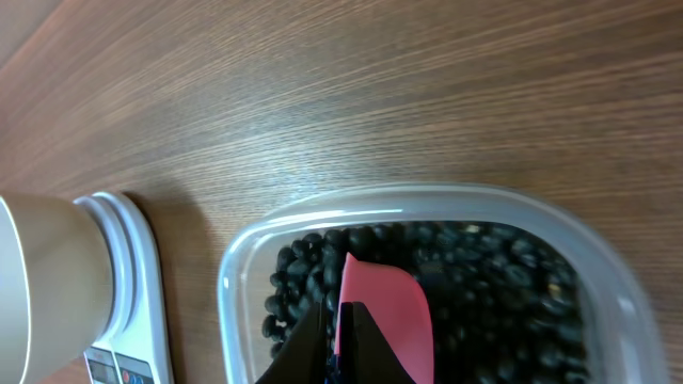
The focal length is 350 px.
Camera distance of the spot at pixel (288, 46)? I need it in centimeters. 23.2 centimeters
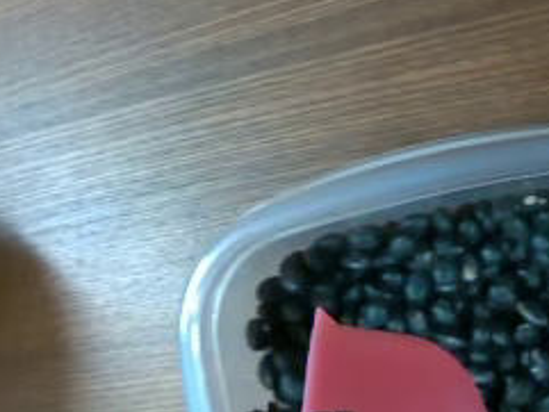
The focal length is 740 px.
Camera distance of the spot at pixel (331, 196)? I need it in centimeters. 20.1 centimeters
